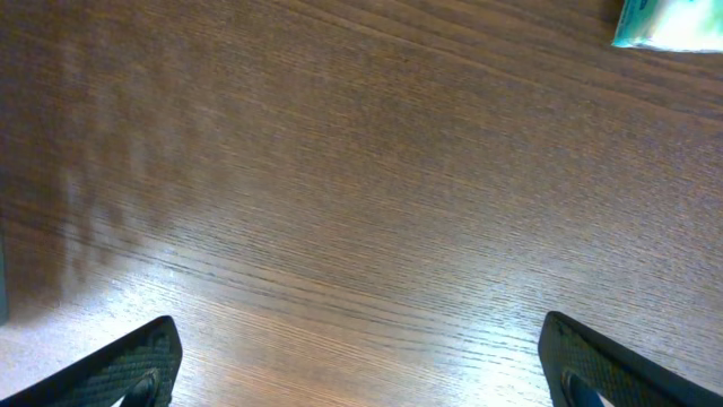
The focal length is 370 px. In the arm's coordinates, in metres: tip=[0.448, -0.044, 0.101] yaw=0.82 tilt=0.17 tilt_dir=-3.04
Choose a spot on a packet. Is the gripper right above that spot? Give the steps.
Packet: pixel (663, 24)
Spot straight below the gripper: (386, 200)
Error right in the picture ≈ 0.095 m
Error up in the picture ≈ 0.080 m
Picture right, in the arm's axes = (cos(yaw), sin(yaw)) = (cos(0.82), sin(0.82)) = (0.682, 0.731)
Picture up, in the arm's axes = (-sin(yaw), cos(yaw)) = (-0.731, 0.682)
Move = error right * picture right + error up * picture up = 0.095 * (0.682, 0.731) + 0.080 * (-0.731, 0.682) = (0.006, 0.124) m
New position = tip + move = (0.448, -0.044) + (0.006, 0.124) = (0.454, 0.080) m
Distance to move = sqrt(0.006^2 + 0.124^2) = 0.124 m
Lined up (within 0.02 m)? 0.124 >= 0.02, so no
